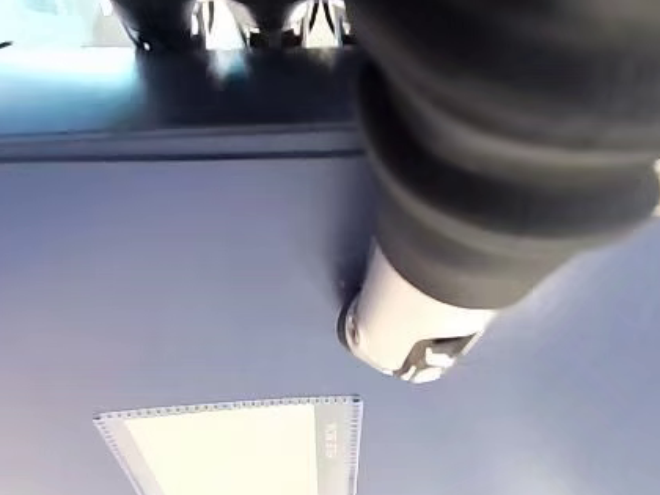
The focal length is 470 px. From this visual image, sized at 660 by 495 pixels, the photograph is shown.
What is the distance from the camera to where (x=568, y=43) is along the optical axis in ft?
0.17

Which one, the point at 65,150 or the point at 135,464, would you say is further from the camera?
the point at 135,464

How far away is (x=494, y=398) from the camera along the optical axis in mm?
136

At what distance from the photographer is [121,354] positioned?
0.13 meters

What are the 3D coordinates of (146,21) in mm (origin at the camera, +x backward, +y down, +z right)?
(-100, -47, -38)

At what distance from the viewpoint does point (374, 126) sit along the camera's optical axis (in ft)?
0.24

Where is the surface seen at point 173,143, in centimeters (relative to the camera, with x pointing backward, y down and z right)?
(-9.2, -2.0, -3.0)

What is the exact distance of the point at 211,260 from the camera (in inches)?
4.29

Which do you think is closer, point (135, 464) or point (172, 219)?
point (172, 219)

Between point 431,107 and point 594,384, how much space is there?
0.11 meters

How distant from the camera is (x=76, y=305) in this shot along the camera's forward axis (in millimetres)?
120

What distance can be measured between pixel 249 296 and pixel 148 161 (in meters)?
0.04

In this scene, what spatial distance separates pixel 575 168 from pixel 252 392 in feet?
0.35

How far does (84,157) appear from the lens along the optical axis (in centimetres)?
9.5

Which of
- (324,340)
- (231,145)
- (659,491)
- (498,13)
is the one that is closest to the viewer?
(498,13)

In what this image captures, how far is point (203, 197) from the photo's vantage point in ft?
0.32

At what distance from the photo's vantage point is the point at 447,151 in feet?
0.22

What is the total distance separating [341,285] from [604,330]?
0.07m

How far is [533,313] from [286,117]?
0.07 metres

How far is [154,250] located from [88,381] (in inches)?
2.26

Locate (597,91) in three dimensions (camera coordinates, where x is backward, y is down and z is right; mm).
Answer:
(-54, -18, 31)

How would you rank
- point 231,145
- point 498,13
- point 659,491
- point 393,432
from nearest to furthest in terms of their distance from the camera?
point 498,13, point 231,145, point 393,432, point 659,491
